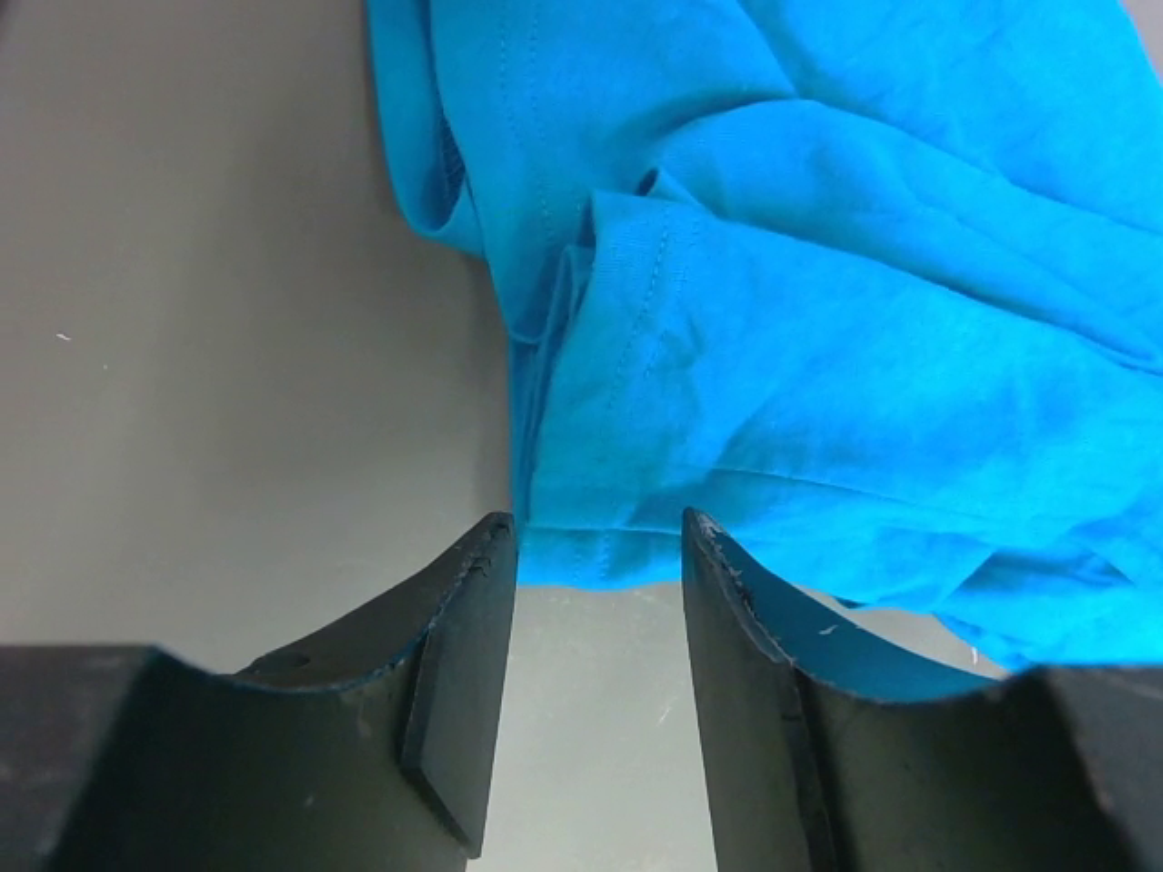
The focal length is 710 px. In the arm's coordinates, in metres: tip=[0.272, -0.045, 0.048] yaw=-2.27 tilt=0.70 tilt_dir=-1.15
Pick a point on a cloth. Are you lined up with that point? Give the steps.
Cloth: pixel (825, 255)
Where the gripper would land if lowered vertically: (587, 520)
Error right in the image ≈ 0.047 m
Error up in the image ≈ 0.056 m
Image right, in the arm's axes = (cos(yaw), sin(yaw)) = (cos(-2.27), sin(-2.27)) = (-0.644, -0.765)
Image up, in the arm's axes = (-sin(yaw), cos(yaw)) = (0.765, -0.644)
Move = error right × image right + error up × image up = 0.047 × (-0.644, -0.765) + 0.056 × (0.765, -0.644) = (0.013, -0.072) m
Goal = tip + move = (0.272, -0.045) + (0.013, -0.072) = (0.285, -0.117) m
Distance to move = √(0.013² + (-0.072)²) = 0.073 m
Lined up (within 0.02 m)? 0.073 ≥ 0.02, so no
